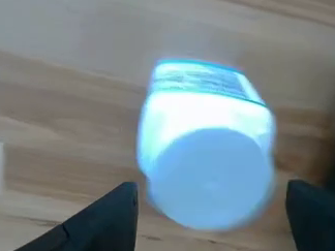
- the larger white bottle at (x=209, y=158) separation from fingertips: 0.015 metres
